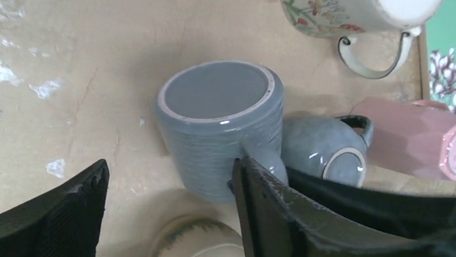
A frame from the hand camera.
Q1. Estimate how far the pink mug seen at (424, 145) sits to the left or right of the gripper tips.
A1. Best guess: 23.5 cm to the right.

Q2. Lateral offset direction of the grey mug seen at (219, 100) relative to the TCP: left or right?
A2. Pretty sure it's right.

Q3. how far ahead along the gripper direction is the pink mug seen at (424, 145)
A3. The pink mug seen at (424, 145): 11.5 cm.

